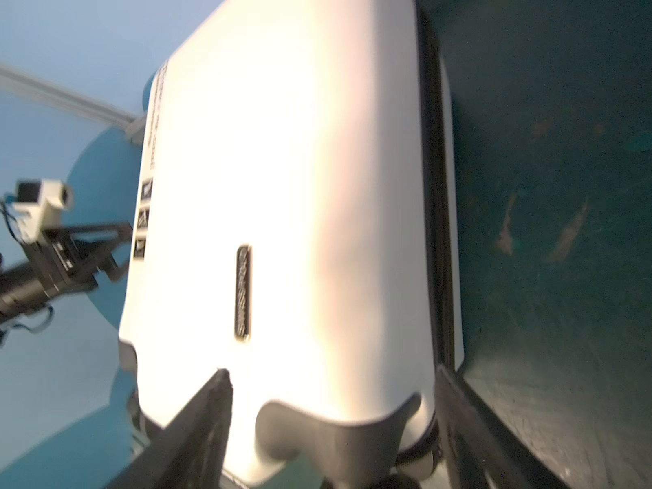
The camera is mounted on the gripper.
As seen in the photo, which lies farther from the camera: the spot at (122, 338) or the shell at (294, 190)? I think the spot at (122, 338).
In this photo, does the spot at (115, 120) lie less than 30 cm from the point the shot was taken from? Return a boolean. false
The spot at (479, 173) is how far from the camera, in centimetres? Roughly 29 cm.
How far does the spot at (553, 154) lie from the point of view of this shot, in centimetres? Somewhere near 25 cm.
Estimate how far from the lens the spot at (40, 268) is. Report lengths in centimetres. Roughly 31 cm from the viewpoint.
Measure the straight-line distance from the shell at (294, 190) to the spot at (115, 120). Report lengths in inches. That's roughly 34 in.
